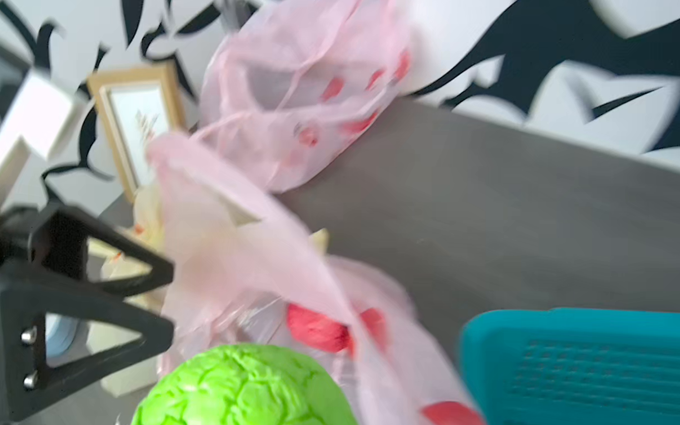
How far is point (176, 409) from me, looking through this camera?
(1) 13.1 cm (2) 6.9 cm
(2) 6.9 cm
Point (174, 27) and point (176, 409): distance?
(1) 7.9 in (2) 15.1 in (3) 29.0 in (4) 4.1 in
(3) 29.0 in
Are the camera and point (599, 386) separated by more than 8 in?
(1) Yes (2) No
(1) Yes
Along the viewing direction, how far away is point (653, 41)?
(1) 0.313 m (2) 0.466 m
(2) 0.466 m
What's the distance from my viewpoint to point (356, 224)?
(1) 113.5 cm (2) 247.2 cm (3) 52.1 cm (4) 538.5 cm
(3) 52.1 cm
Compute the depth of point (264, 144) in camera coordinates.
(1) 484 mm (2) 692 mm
(1) 484 mm
